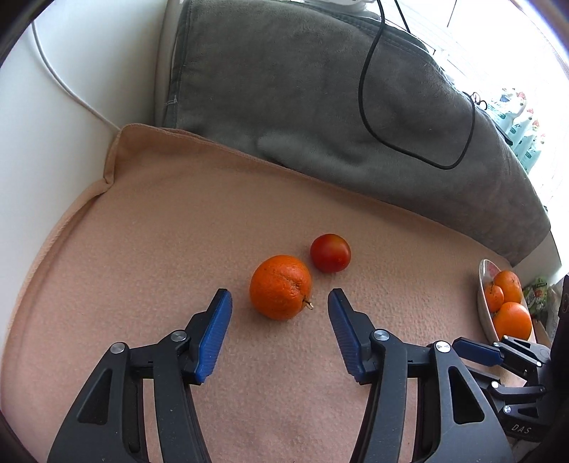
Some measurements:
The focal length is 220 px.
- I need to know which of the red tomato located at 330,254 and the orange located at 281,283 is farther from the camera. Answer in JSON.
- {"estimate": "red tomato"}
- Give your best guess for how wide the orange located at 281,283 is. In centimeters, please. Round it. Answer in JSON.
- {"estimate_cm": 4}
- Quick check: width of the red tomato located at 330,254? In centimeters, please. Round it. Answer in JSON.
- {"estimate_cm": 3}
